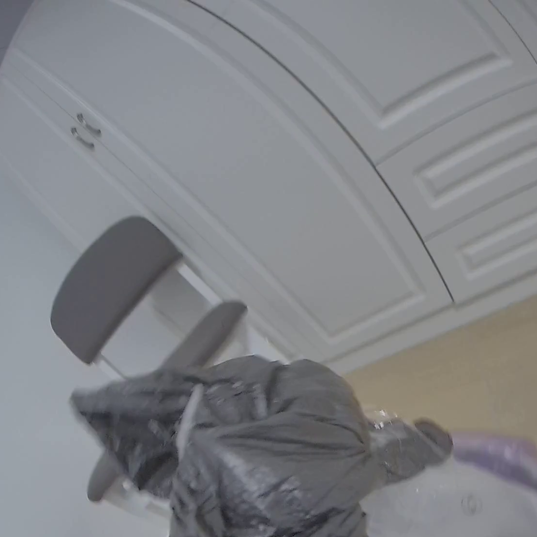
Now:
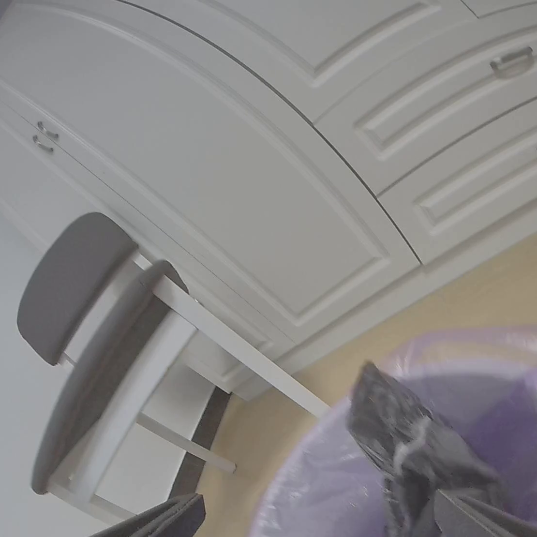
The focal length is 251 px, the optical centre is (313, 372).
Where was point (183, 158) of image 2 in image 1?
[238, 176]
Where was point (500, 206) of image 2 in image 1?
[533, 259]
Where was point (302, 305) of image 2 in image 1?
[338, 327]
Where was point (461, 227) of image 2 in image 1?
[494, 274]
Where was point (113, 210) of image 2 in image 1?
[158, 216]
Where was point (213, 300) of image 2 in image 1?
[252, 313]
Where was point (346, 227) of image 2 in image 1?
[390, 263]
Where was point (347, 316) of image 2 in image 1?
[378, 340]
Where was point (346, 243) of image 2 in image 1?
[388, 277]
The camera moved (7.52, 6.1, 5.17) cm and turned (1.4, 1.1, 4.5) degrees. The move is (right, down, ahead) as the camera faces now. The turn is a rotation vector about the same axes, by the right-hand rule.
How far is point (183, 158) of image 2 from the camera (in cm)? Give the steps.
In image 1: (238, 176)
Lens distortion: too large to triangulate
Depth by eye ≈ 38.8 cm
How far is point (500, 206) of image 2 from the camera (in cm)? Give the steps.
In image 1: (533, 259)
Lens distortion: too large to triangulate
Depth by eye ≈ 38.1 cm
